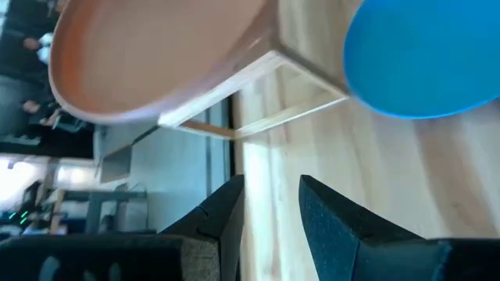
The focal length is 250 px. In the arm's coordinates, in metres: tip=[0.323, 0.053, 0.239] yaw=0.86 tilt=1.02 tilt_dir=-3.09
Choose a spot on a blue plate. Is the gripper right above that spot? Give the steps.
Blue plate: pixel (423, 46)
Going straight down, the gripper lands at: (436, 208)
Offset right in the picture ≈ 0.025 m (as if seen from straight overhead; perspective puts the point's pixel left of the landing spot)
Offset up in the picture ≈ 0.185 m
Picture right, in the arm's axes = (cos(yaw), sin(yaw)) = (cos(0.86), sin(0.86)) = (0.652, 0.758)
Picture up, in the arm's axes = (-sin(yaw), cos(yaw)) = (-0.758, 0.652)
Move = offset right · picture right + offset up · picture up = 0.025 · (0.652, 0.758) + 0.185 · (-0.758, 0.652) = (-0.124, 0.140) m
Goal = tip + move = (0.323, 0.053) + (-0.124, 0.140) = (0.199, 0.193) m
Length of the move = √((-0.124)² + 0.140²) = 0.187 m
Lined up (within 0.02 m)? 0.187 ≥ 0.02, so no
